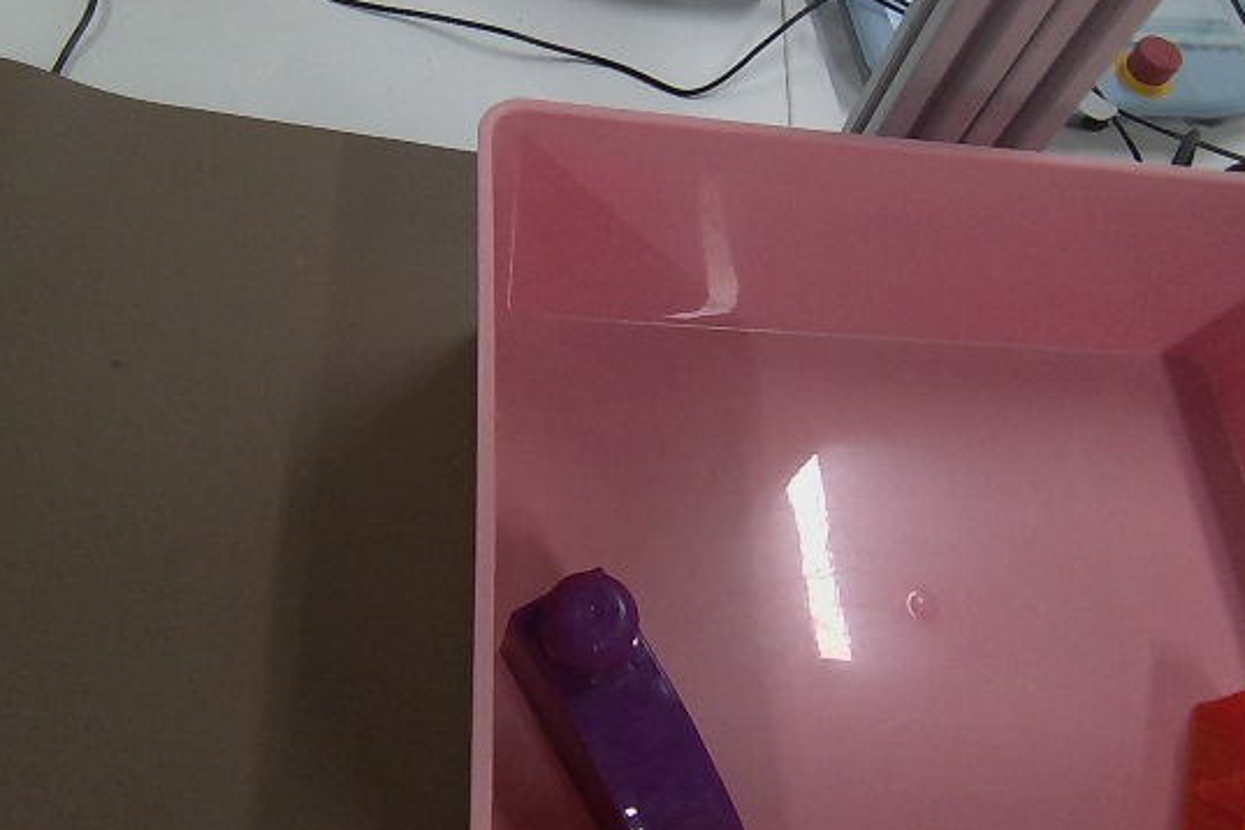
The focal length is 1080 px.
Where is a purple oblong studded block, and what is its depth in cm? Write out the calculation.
Pixel: (617, 722)
Edges: (574, 778), (687, 714)
Size in pixels = sqrt((687 - 574)**2 + (778 - 714)**2) = 130 px
True size ~ 3.6 cm
Depth = focal length * true size / size in pixels = 1080 * 3.6 / 130 = 29.9 cm
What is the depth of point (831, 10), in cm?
67.8
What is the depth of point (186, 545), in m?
0.338
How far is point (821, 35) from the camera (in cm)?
66.9
